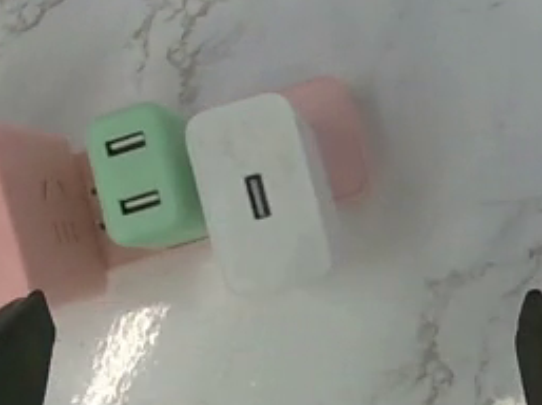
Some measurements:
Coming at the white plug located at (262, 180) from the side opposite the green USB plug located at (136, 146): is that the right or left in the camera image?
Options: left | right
right
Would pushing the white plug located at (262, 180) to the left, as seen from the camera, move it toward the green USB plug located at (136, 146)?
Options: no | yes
yes
